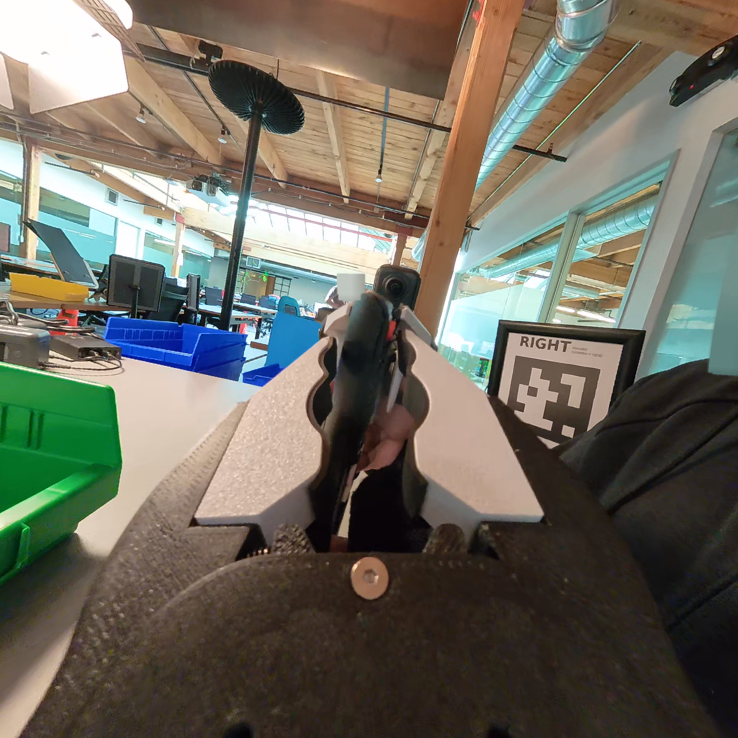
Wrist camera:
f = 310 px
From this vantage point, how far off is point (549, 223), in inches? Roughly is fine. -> Maybe 121 inches.
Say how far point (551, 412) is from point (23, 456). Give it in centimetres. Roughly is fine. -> Approximately 70 centimetres.
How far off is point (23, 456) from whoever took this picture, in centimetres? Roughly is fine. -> 21 centimetres.
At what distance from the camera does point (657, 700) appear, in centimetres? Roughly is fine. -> Roughly 4 centimetres from the viewpoint.
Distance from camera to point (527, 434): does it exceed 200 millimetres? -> No.
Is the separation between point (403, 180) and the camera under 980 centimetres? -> Yes.
